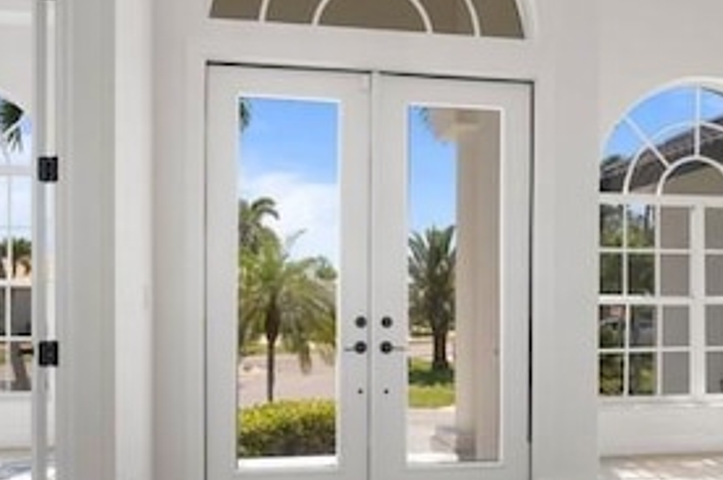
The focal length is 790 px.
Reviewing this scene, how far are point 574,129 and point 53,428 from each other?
3.38 metres

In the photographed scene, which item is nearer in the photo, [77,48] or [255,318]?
[77,48]

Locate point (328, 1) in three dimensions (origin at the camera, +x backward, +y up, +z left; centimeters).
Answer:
(-477, 136, 19)

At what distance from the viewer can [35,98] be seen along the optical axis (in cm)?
304

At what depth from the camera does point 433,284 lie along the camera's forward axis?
186 inches

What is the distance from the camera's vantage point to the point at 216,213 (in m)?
4.52

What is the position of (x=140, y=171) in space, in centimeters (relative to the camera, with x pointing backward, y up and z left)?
(-386, 31, 106)

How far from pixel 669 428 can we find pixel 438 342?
2.69 m

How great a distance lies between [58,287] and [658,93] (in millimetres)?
5255

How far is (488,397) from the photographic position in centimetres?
471

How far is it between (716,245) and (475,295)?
296 cm

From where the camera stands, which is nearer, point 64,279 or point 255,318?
point 64,279

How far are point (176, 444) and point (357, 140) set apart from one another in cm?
202

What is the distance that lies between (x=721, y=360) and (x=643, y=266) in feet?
3.43

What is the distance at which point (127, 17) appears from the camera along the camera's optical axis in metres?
3.48

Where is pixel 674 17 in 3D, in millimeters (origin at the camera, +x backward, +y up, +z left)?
(-6550, 1755, -2508)

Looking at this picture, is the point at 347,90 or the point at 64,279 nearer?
the point at 64,279

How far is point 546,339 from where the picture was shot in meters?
4.69

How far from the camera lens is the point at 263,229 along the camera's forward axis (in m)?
4.60

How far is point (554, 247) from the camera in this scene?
15.5 feet

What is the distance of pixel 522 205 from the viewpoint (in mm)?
4796
